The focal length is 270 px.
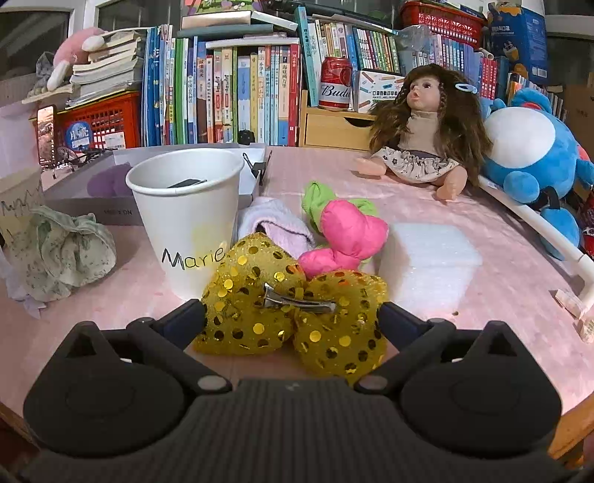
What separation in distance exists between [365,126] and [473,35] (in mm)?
403

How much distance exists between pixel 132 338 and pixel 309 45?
0.611 metres

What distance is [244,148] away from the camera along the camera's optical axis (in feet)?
1.424

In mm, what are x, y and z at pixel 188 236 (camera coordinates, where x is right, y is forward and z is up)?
(-59, 147, 0)

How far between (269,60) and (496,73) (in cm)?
55.7

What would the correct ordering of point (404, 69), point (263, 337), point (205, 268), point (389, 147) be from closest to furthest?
point (263, 337)
point (205, 268)
point (389, 147)
point (404, 69)

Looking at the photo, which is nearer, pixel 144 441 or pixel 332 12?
pixel 144 441

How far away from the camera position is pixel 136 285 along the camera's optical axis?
187 millimetres

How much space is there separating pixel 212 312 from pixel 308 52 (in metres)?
0.563

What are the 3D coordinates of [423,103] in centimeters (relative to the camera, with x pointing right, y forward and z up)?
(21.2, 38.2, 21.8)

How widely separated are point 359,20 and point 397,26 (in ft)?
0.774

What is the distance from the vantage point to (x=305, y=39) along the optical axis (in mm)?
479

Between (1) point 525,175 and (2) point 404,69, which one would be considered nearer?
(1) point 525,175

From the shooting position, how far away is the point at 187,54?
0.472 m

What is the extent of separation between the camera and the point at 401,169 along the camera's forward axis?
408 millimetres

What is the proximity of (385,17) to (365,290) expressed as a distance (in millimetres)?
884

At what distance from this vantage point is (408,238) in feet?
0.546

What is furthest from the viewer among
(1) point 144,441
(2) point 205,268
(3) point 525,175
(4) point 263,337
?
(3) point 525,175

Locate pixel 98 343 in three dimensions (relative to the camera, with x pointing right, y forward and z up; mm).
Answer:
(-57, 62, -31)

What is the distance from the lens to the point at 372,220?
0.552 ft

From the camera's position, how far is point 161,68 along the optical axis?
1.515 feet

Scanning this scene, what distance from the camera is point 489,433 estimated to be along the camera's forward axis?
0.032m

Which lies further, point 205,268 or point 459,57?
point 459,57
